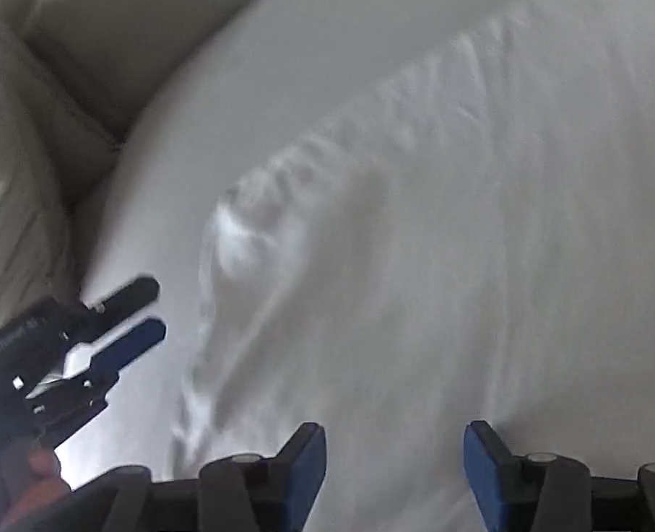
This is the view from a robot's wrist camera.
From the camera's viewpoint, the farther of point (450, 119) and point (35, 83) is point (35, 83).
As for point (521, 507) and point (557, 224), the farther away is point (557, 224).
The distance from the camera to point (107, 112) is 78.8 centimetres.
